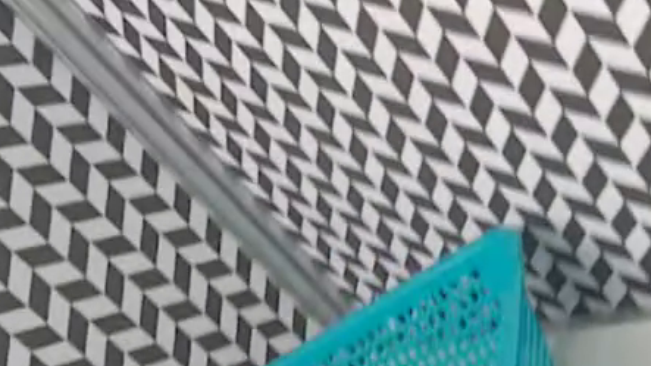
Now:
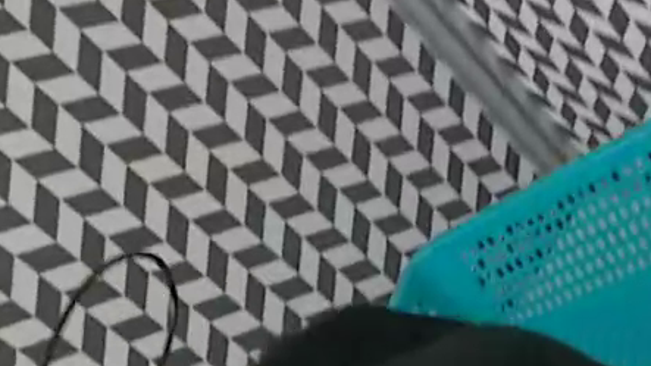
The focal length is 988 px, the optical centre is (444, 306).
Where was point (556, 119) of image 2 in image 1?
[338, 282]
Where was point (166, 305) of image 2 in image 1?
out of view
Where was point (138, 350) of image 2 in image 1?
out of view
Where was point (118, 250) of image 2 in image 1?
out of view
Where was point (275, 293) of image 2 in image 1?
out of view
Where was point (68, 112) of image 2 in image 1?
out of view
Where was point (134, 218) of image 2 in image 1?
out of view
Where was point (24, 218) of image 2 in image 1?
out of view
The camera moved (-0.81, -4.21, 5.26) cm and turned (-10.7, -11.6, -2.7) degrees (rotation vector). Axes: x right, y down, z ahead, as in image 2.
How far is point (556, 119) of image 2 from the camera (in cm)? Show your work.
Same point in image 1: (338, 282)
Lens distortion: small, but non-square pixels can throw off triangulation
Depth by eye ~ 86.7 cm
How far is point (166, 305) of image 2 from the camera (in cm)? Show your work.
Same point in image 1: out of view, so can't triangulate
Depth by eye ~ 78.0 cm
